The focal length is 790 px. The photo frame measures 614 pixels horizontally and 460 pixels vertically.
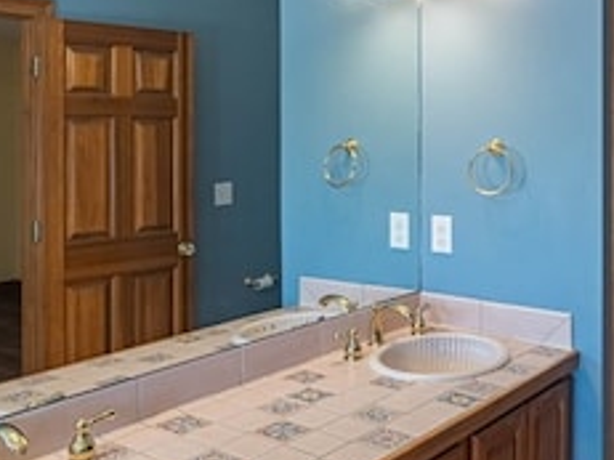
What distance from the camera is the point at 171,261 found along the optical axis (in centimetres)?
198

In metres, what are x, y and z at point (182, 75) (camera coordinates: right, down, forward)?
(-0.30, -0.38, 1.95)

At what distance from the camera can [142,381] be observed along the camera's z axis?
6.12 feet

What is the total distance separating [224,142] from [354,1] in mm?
700

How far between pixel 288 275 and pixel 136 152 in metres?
0.64

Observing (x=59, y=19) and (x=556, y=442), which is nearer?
(x=59, y=19)

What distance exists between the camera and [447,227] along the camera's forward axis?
2594 millimetres

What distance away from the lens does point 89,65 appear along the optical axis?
1734 mm

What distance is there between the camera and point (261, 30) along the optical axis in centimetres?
213

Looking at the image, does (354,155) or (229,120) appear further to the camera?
(354,155)

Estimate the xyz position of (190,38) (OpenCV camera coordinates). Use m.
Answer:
(-0.29, -0.48, 1.97)

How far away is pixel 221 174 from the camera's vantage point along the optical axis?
2.08 metres

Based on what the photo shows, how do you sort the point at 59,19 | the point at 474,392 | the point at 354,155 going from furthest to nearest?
the point at 354,155, the point at 474,392, the point at 59,19

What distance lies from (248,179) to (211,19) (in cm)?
43

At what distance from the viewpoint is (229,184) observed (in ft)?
6.92

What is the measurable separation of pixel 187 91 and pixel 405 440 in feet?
3.16

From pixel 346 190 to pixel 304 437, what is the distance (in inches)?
35.4

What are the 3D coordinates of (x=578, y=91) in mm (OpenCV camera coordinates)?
(813, -414, 2256)

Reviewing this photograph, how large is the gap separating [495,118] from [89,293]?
133 centimetres

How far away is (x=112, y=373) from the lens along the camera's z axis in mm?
1839

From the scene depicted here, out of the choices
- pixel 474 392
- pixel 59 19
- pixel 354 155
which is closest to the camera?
pixel 59 19

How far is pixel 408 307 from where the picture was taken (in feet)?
8.58

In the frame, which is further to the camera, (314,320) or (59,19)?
(314,320)
